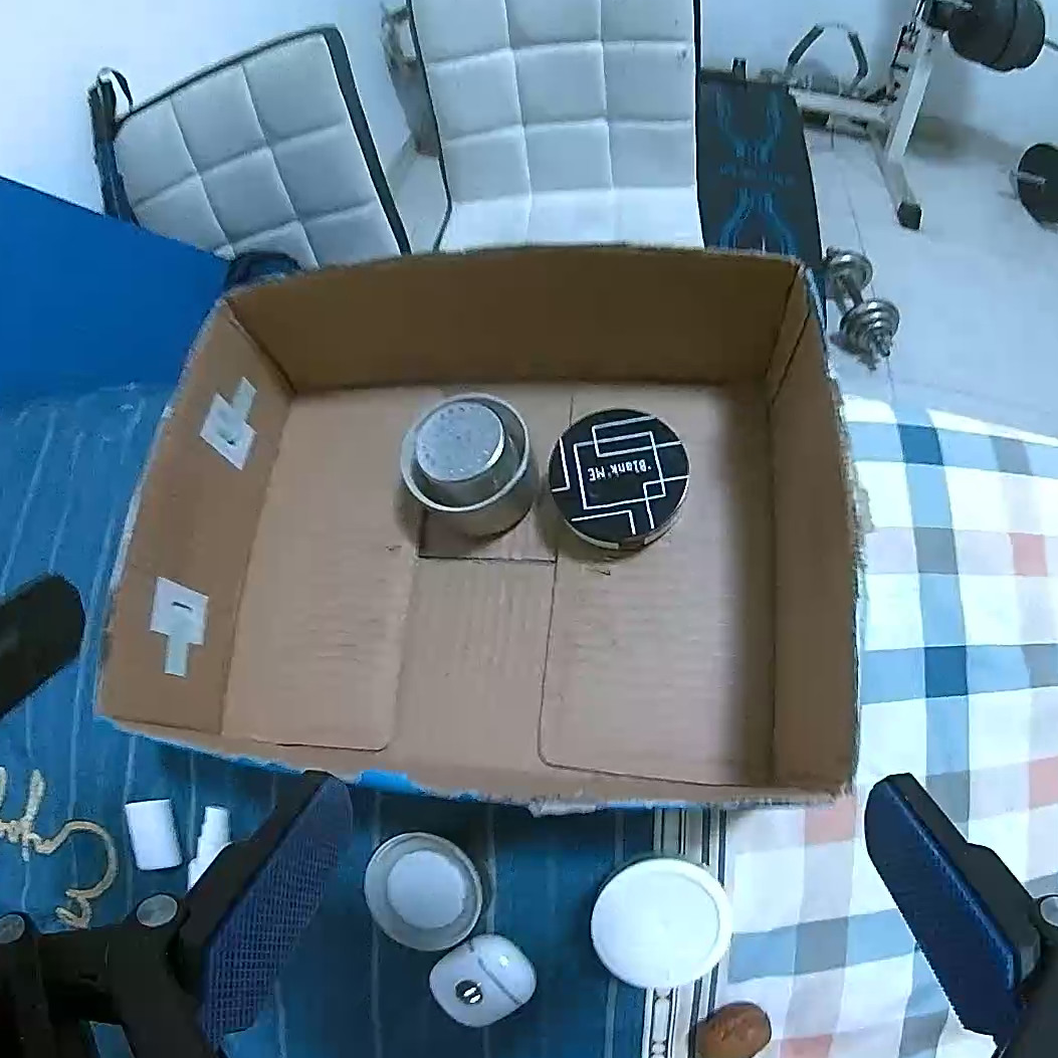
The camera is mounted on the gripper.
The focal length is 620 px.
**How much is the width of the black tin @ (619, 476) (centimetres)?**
It measures about 7.3 cm.

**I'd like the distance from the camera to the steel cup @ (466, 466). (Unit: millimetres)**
I'd estimate 292 mm.

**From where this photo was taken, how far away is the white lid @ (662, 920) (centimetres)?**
It's about 25.6 cm away.

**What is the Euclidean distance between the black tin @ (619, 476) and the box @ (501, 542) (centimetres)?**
Best guess: 7.7 cm.

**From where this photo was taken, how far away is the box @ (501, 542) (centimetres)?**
Roughly 34.0 cm from the viewpoint.

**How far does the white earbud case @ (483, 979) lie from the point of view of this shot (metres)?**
Roughly 0.264 m from the viewpoint.

